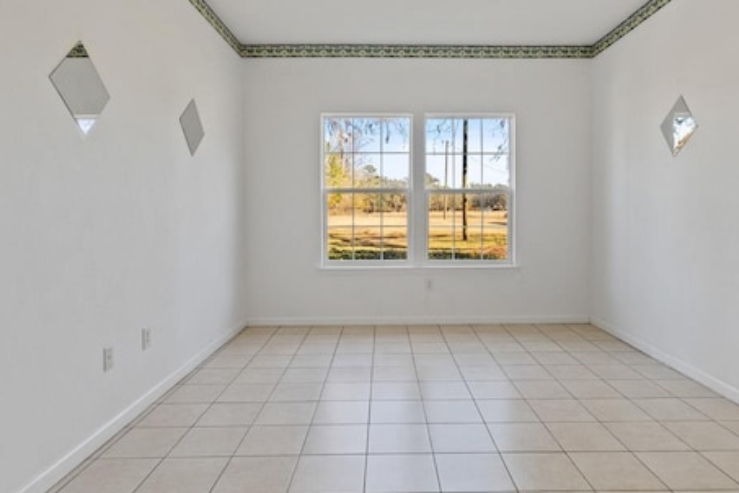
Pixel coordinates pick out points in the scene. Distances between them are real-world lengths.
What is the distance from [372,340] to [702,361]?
2.54 metres

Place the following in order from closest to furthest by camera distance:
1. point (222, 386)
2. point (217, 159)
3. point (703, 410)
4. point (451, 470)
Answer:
point (451, 470) → point (703, 410) → point (222, 386) → point (217, 159)

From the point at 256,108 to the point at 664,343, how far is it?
4.11m

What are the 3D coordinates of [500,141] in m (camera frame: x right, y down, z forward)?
(1.31, -1.06, 5.51)

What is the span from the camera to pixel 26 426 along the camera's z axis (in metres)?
2.28

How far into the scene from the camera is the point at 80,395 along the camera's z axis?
105 inches

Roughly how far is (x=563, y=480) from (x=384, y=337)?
2.75 m

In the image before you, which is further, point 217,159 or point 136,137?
point 217,159

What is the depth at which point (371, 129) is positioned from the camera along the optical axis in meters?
5.52

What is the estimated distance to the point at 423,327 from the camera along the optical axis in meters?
5.45

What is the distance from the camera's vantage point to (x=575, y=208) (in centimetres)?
544

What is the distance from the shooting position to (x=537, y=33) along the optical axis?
491cm

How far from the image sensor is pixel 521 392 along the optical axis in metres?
3.53

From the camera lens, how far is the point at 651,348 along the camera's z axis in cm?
428

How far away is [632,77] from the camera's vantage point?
447cm

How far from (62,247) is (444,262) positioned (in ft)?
12.2

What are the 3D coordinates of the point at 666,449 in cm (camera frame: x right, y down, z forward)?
(144, 98, 269)

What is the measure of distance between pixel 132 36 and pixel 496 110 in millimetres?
3439

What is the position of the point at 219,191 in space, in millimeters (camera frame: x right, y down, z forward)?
(-1256, -465, 4753)

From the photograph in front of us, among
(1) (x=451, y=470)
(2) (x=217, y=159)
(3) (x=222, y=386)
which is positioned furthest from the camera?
(2) (x=217, y=159)

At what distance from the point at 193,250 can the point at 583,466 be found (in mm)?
2919

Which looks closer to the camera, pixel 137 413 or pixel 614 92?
pixel 137 413

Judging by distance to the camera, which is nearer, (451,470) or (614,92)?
(451,470)
